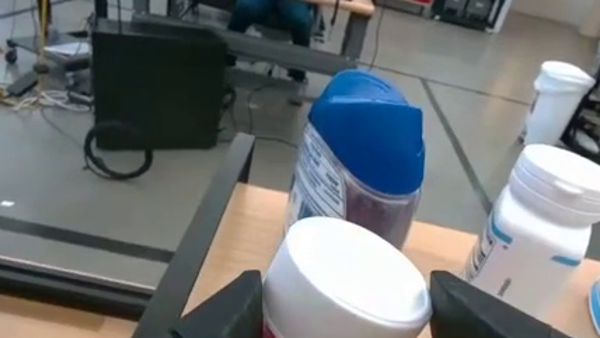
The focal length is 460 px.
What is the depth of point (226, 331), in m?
0.07
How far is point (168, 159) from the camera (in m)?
2.23
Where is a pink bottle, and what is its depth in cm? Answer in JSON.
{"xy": [346, 299], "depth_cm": 9.2}
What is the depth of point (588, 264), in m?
0.29
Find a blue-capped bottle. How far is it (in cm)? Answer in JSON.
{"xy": [359, 166], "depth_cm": 17.1}
